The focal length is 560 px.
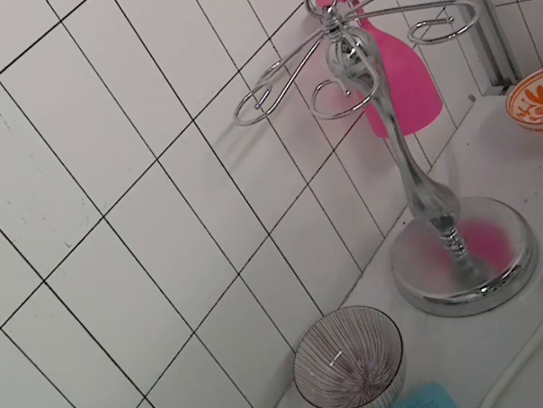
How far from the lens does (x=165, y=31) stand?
0.55 meters

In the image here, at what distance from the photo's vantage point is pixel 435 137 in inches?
32.81

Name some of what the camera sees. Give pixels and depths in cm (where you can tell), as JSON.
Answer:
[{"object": "chrome glass rack", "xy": [433, 198]}, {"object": "striped bowl", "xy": [350, 360], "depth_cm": 63.2}, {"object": "upturned pink goblet", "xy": [406, 83], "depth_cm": 63.7}]

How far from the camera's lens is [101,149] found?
0.51 m

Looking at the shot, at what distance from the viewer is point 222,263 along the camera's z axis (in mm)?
622

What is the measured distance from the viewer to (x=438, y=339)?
62.6cm

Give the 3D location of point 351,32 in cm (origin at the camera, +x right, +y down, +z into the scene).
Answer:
(7.0, -15.1, 53.4)

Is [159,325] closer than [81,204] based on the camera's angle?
No

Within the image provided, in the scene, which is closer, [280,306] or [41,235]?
[41,235]

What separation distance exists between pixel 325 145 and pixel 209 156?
17.5 cm

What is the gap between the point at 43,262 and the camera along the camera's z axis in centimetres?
48.2

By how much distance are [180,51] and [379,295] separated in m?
0.35

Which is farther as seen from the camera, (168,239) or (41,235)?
(168,239)

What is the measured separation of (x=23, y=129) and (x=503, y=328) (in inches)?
18.79

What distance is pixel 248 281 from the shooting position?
2.129 feet

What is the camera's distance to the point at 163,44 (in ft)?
1.79

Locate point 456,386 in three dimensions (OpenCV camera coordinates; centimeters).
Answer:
(15.8, 15.0, 58.4)

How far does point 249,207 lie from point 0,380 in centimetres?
30.5
